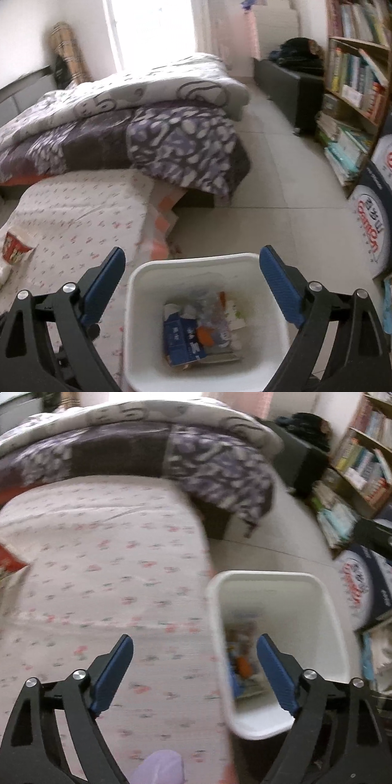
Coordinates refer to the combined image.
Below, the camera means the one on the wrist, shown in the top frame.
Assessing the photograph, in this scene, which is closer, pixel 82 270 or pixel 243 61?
pixel 82 270

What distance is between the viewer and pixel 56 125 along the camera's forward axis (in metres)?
0.603

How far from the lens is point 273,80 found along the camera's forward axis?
1.187 m

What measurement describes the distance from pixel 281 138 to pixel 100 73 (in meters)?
2.577

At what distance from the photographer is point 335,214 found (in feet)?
1.941

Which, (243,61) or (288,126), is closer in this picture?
(288,126)

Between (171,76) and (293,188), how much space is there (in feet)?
2.081

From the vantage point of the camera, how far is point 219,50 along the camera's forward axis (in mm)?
1685

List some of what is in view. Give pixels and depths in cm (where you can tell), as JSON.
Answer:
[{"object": "blue carton", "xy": [184, 338], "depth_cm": 30.1}, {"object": "bookshelf", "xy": [356, 76]}, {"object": "tissue", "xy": [2, 276]}, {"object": "red packet", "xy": [16, 247]}, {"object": "tiled floor", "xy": [281, 181], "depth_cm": 74.8}]

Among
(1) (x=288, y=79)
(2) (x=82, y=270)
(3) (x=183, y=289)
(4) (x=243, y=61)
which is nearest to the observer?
(2) (x=82, y=270)

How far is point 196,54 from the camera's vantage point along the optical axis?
4.030 feet

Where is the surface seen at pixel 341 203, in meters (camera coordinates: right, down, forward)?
(0.629, 0.029, 0.620)

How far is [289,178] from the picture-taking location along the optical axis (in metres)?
0.757

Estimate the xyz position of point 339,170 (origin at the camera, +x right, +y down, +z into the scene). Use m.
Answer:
(0.633, -0.116, 0.637)

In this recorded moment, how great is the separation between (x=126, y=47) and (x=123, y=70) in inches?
13.97

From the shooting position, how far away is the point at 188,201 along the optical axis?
0.665 m

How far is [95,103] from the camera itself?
53.6 cm

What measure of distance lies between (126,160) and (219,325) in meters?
0.481
